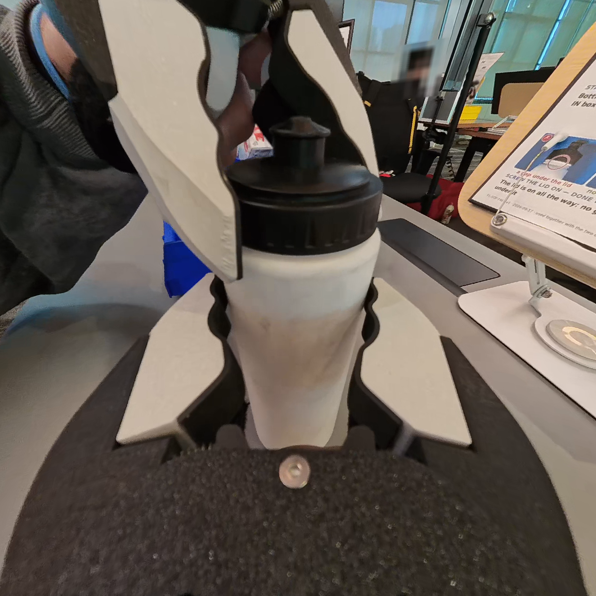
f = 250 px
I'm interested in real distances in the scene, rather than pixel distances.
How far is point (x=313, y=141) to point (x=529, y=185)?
287 mm
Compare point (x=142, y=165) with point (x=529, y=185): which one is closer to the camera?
point (x=142, y=165)
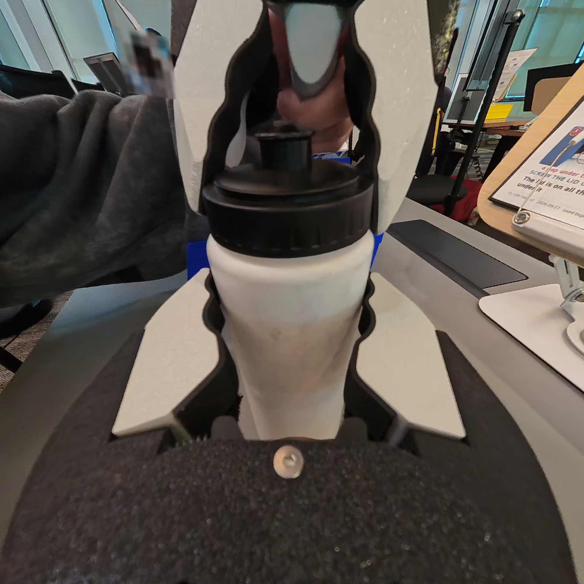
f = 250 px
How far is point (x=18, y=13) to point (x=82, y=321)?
5264 mm
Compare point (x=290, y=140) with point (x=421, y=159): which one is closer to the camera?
point (x=290, y=140)
